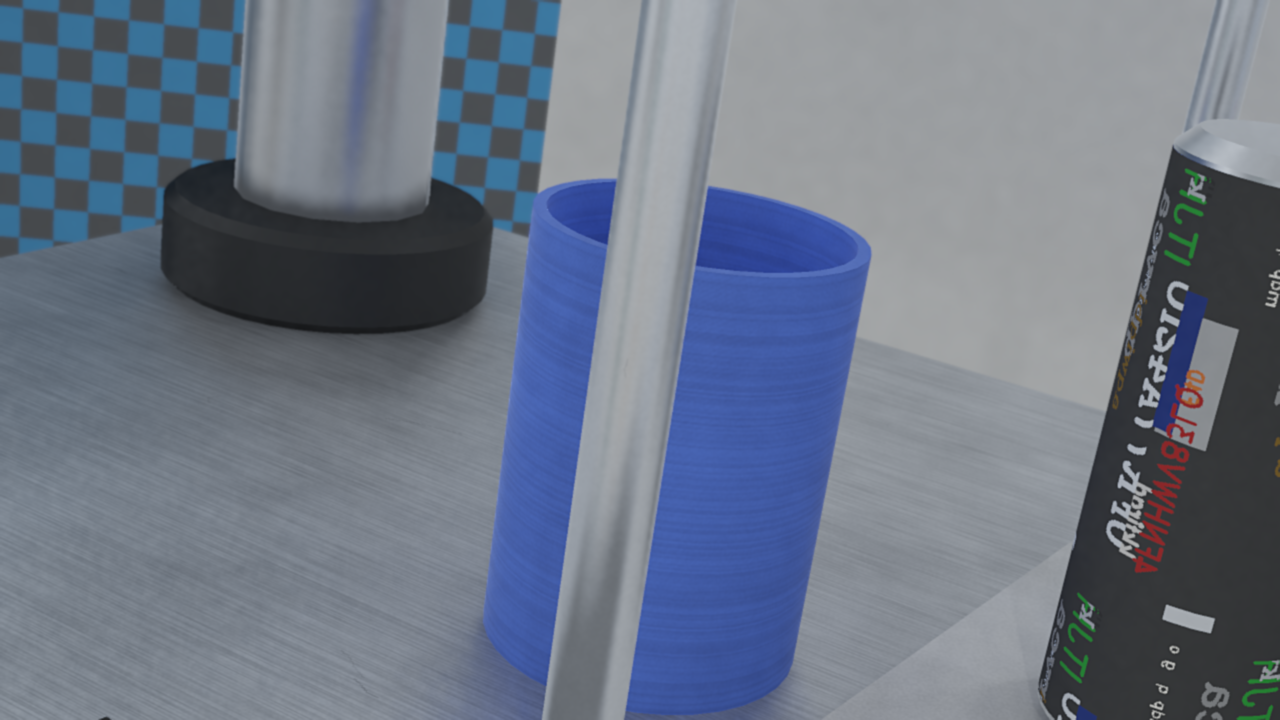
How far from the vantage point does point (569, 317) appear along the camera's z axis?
359 mm

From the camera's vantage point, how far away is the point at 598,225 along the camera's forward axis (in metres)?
0.409

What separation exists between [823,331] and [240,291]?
284 mm

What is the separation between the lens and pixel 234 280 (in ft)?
1.902

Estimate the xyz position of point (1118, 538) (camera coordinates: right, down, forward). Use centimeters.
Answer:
(9.8, 3.7, 34.1)

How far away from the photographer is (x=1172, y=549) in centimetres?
33.1

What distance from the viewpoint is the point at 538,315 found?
0.368m

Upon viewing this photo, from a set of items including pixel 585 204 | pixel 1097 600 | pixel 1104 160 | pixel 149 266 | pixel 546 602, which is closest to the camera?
pixel 1097 600

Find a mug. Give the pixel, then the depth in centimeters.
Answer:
(718,445), 35.8 centimeters

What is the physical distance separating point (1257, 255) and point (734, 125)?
0.584m

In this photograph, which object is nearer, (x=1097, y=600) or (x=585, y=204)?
(x=1097, y=600)

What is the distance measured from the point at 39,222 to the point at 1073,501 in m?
2.216

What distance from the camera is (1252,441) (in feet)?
1.048

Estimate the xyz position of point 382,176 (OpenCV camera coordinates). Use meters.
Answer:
(-0.092, -0.066, 0.597)

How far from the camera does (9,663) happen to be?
36.2 cm

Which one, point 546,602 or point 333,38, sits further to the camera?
point 333,38

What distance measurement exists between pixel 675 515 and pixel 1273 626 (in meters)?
0.124

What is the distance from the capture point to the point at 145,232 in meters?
0.668
